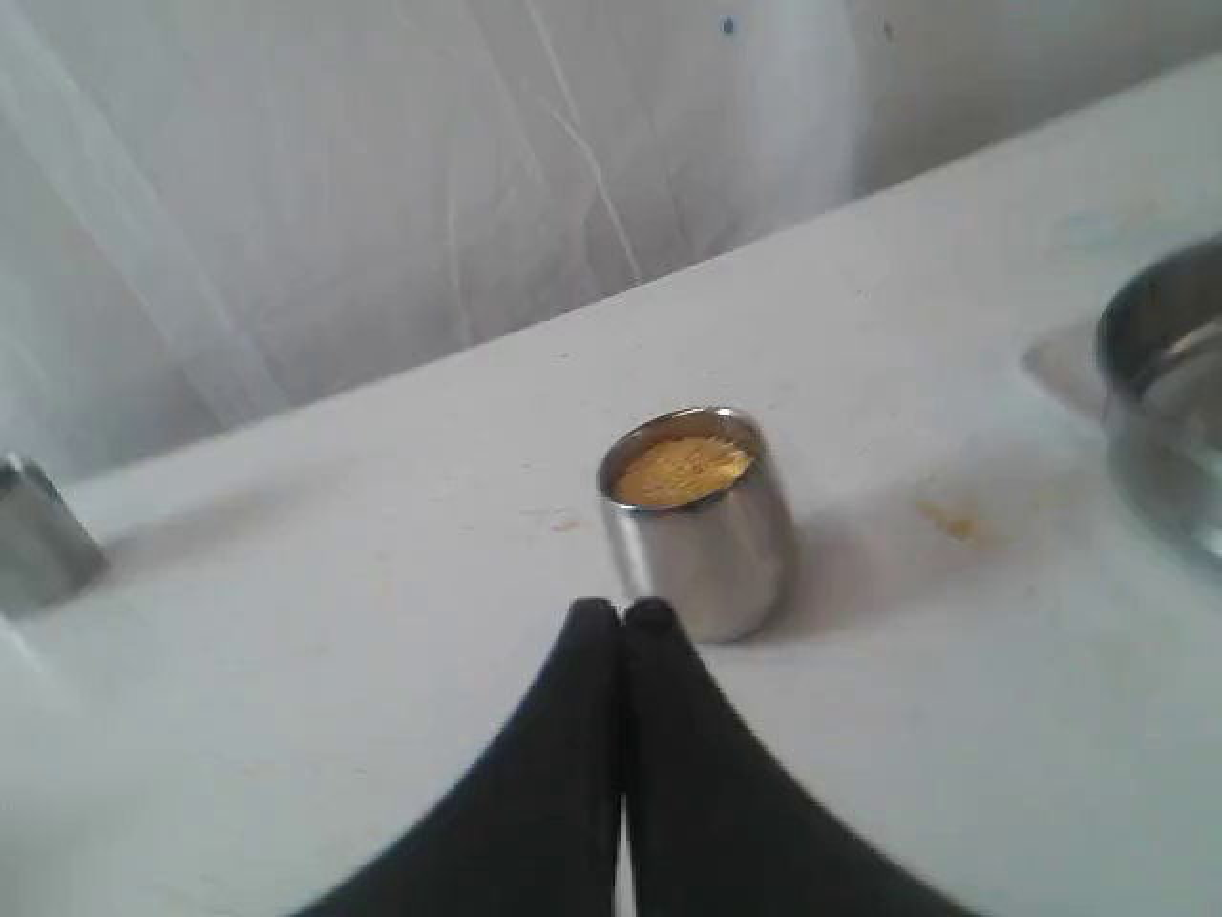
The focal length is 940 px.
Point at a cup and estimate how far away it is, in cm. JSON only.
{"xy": [697, 524], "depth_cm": 33.0}
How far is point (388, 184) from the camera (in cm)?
73.7
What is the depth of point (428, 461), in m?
0.604
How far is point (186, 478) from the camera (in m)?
0.731
